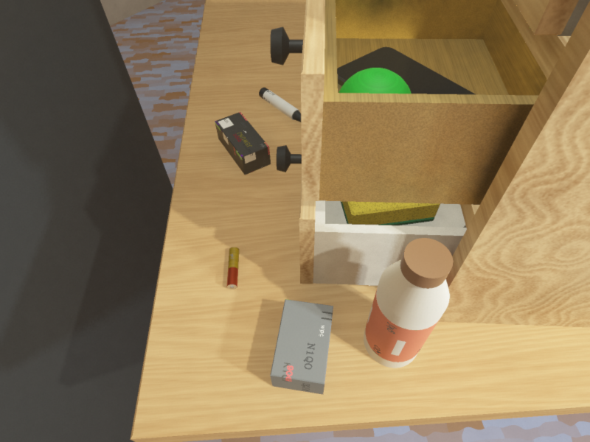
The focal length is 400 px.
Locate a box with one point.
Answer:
(243,143)

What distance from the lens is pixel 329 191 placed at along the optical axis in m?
0.276

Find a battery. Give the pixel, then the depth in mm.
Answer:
(233, 268), 397 mm

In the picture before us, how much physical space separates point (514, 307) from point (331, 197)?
19.4 cm

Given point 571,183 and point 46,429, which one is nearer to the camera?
point 571,183

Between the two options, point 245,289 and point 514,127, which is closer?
point 514,127

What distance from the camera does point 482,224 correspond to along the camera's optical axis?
25.8 cm

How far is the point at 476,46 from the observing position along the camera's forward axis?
40.1cm

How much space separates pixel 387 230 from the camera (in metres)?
0.312

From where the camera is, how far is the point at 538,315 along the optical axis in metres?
0.350

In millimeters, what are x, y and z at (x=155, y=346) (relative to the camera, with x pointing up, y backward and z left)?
(-114, -361, 126)

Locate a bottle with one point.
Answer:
[408,303]

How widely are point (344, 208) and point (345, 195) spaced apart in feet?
0.460

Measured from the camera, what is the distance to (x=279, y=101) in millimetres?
556

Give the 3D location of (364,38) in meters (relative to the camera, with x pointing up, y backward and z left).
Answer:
(0.189, -0.414, -0.072)

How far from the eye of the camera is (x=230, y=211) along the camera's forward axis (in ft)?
1.495

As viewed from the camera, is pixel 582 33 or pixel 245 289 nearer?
pixel 582 33

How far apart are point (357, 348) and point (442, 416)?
84 millimetres

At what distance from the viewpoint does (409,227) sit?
12.34 inches

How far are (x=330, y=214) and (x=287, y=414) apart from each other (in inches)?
7.82
